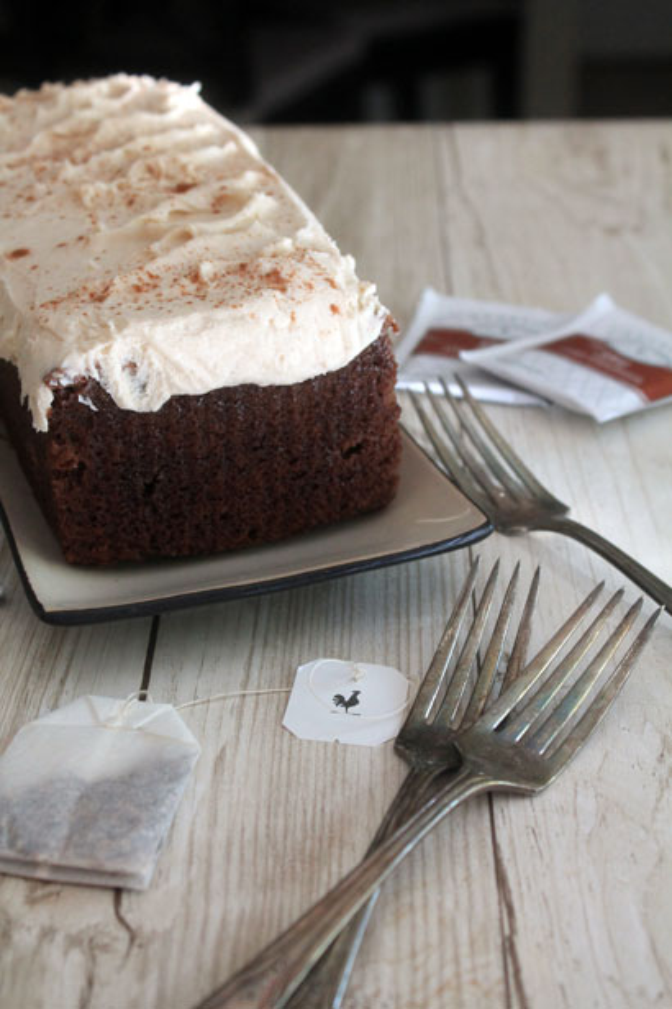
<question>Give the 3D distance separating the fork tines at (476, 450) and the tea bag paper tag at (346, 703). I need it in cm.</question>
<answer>12 cm</answer>
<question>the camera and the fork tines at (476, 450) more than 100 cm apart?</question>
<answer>No</answer>
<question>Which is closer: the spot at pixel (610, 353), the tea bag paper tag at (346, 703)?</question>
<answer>The tea bag paper tag at (346, 703)</answer>
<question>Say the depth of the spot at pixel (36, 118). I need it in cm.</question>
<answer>61 cm</answer>
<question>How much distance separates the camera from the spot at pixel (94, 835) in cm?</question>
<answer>42 cm</answer>
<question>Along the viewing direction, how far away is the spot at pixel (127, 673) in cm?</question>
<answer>47 cm</answer>
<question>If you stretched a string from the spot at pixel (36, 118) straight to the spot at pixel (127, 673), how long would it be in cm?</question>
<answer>22 cm</answer>
